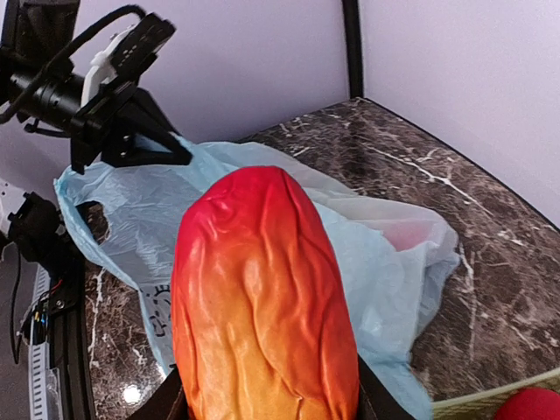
(1) What's the camera depth reading for the mango-shaped fruit at (263, 298)? In cm, please. A rough figure will do. Number only.
Solution: 7
(2) At what distance from the camera does the point at (503, 138) appear? In cm, please. A rough figure will do. Number only.
Solution: 40
(3) what depth is the point at (36, 196) at
In cm, please. A rough figure will do. Number only.
Solution: 37
